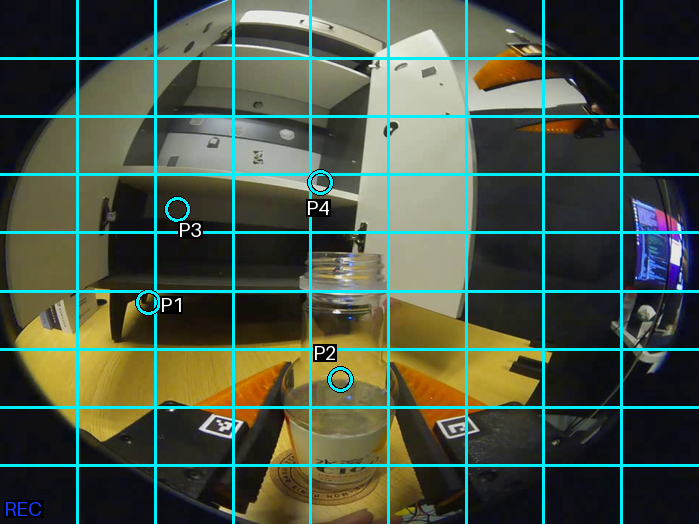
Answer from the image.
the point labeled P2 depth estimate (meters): 0.096
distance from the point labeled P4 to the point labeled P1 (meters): 0.665
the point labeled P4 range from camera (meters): 0.649
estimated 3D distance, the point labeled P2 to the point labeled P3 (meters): 0.603
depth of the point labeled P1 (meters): 0.481
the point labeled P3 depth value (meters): 0.458
